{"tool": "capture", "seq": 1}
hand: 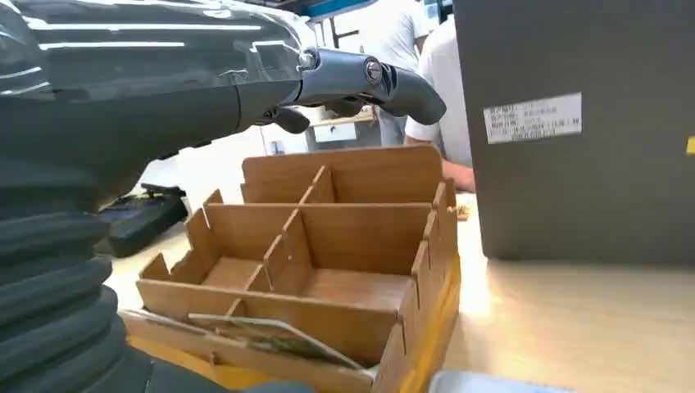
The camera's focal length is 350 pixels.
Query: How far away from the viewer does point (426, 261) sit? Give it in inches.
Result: 7.2
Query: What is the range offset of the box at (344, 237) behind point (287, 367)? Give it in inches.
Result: 3.0
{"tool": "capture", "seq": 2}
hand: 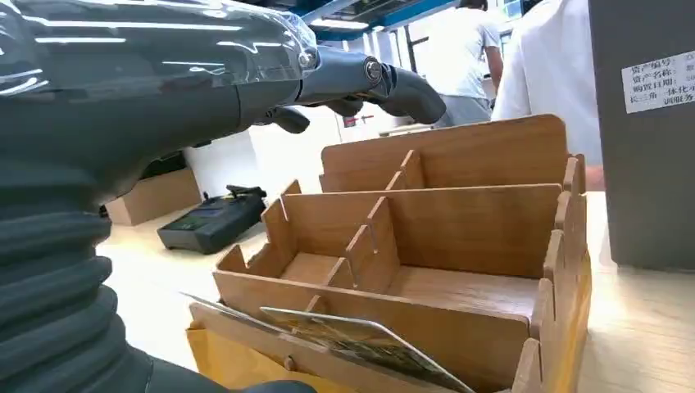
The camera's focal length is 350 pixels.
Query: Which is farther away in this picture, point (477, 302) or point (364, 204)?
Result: point (364, 204)
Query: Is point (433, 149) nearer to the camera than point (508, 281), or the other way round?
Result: point (508, 281)
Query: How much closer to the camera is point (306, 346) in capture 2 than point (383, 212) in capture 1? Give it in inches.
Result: 2.8
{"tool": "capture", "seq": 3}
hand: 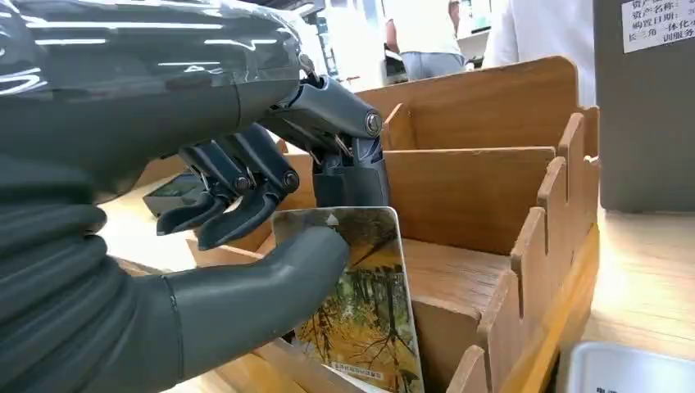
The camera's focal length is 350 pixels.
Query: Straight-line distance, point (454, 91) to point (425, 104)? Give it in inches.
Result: 0.8
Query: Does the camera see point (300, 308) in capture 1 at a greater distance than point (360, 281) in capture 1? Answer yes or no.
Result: No
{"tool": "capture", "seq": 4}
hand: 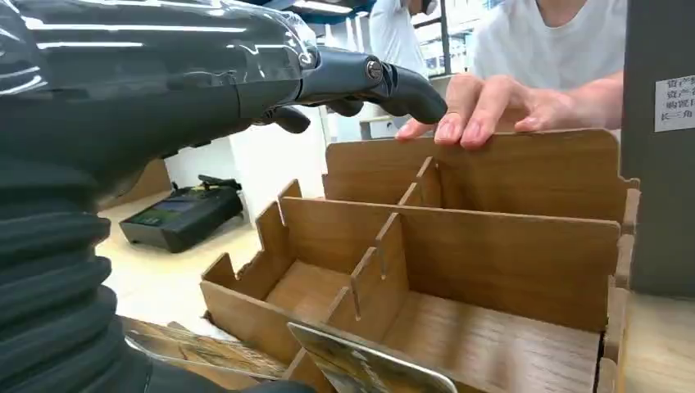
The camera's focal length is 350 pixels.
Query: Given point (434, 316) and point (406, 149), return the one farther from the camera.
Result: point (406, 149)
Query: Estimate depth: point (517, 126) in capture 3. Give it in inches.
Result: 8.0
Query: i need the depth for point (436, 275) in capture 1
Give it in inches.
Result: 7.9
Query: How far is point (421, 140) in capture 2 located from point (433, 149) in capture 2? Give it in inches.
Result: 0.4
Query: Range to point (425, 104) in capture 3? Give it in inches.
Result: 9.1
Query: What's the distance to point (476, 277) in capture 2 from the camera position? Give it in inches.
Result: 7.9
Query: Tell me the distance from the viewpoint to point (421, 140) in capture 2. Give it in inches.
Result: 9.3
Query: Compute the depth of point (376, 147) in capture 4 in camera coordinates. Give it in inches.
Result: 9.0
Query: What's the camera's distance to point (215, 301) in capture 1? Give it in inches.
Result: 8.2
